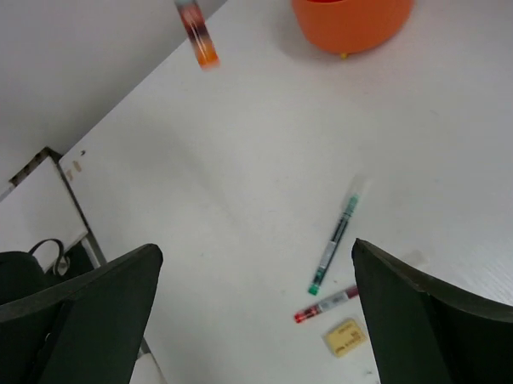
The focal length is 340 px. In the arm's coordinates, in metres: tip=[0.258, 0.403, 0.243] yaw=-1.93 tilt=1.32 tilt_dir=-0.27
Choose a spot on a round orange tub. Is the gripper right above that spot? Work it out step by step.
Round orange tub: at (344, 27)
Spot straight below the gripper: (335, 310)
Offset right in the image ≈ 0.051 m
Offset up in the image ≈ 0.296 m
Image right, in the arm's axes = (cos(yaw), sin(yaw)) = (cos(-1.93), sin(-1.93)) = (-0.352, -0.936)
Image up, in the arm's axes = (-sin(yaw), cos(yaw)) = (0.936, -0.352)
Move = offset right * image right + offset up * image up = 0.051 * (-0.352, -0.936) + 0.296 * (0.936, -0.352) = (0.259, -0.152) m
Target = tip + move = (0.258, 0.403) + (0.259, -0.152) = (0.517, 0.251) m
Distance to move = sqrt(0.259^2 + (-0.152)^2) = 0.300 m
Lined up (within 0.02 m)? 0.300 >= 0.02, so no
